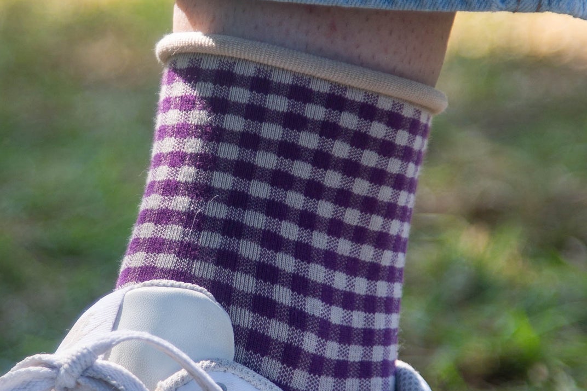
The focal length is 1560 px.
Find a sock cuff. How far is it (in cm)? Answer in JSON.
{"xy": [305, 67], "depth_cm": 45.2}
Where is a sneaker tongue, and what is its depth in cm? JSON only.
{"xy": [159, 319], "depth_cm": 44.3}
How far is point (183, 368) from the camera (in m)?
0.439
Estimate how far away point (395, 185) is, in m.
0.471
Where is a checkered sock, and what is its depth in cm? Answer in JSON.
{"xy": [289, 223], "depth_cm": 46.0}
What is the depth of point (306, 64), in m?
0.452
